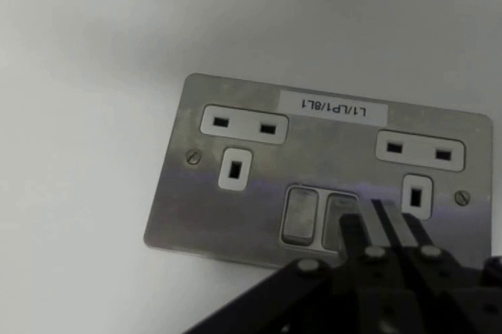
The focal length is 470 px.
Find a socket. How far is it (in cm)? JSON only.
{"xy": [331, 158], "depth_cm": 20.9}
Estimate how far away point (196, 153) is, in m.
0.211
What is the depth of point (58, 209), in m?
0.203
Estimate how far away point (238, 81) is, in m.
0.224
